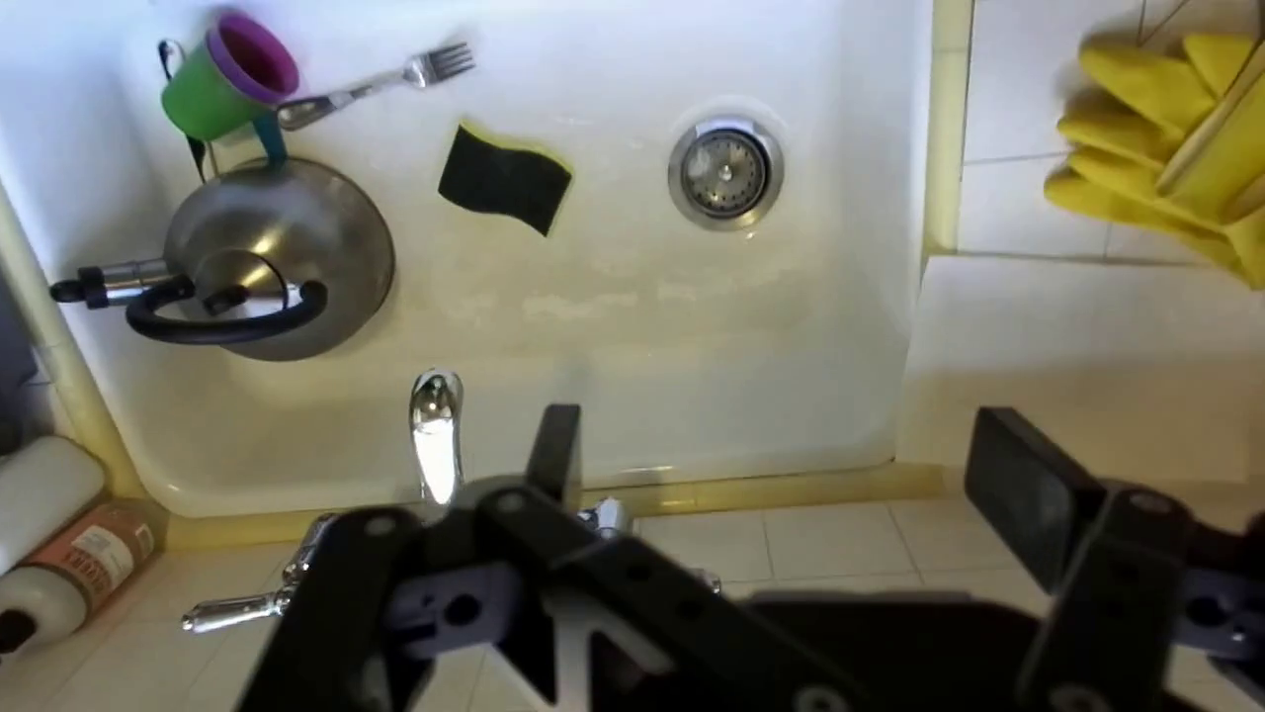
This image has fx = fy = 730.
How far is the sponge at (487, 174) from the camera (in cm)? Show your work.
Actual span ≈ 11.7 cm
Opposite edges: (447, 158), (560, 203)
Span in pixels = √((560 - 447)² + (203 - 158)²) = 122 px
Depth = focal length · actual span / span in pixels = 730 · 11.7 / 122 = 70.0 cm
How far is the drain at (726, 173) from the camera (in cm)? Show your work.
Actual span ≈ 11.0 cm
Opposite edges: (668, 173), (782, 173)
Span in pixels = 782 - 668 = 114 px
Depth = focal length · actual span / span in pixels = 730 · 11.0 / 114 = 70.4 cm
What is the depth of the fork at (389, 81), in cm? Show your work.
Actual span ≈ 19.9 cm
Opposite edges: (278, 119), (471, 54)
Span in pixels = √((471 - 278)² + (119 - 54)²) = 204 px
Depth = focal length · actual span / span in pixels = 730 · 19.9 / 204 = 71.2 cm
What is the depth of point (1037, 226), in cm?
54.2
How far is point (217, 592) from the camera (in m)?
0.635
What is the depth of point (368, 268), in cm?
68.5
